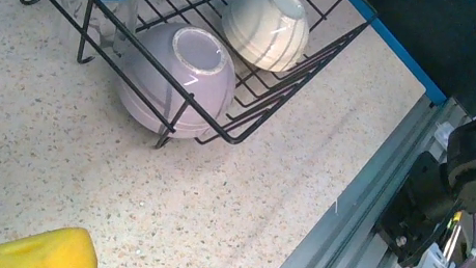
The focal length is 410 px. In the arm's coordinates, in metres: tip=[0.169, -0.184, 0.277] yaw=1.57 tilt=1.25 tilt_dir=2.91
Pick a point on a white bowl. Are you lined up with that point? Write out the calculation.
White bowl: at (263, 21)
Spot straight below the gripper: below the image
Error right in the image ≈ 0.082 m
Error up in the image ≈ 0.339 m
Image right, in the arm's axes = (cos(yaw), sin(yaw)) = (cos(1.57), sin(1.57)) = (0.001, 1.000)
Image up, in the arm's axes = (-sin(yaw), cos(yaw)) = (-1.000, 0.001)
Move = error right × image right + error up × image up = 0.082 × (0.001, 1.000) + 0.339 × (-1.000, 0.001) = (-0.339, 0.082) m
Goal = tip + move = (0.169, -0.184) + (-0.339, 0.082) = (-0.170, -0.102) m
Length of the move = √((-0.339)² + 0.082²) = 0.349 m
Lined up (within 0.02 m)? 0.349 ≥ 0.02, so no
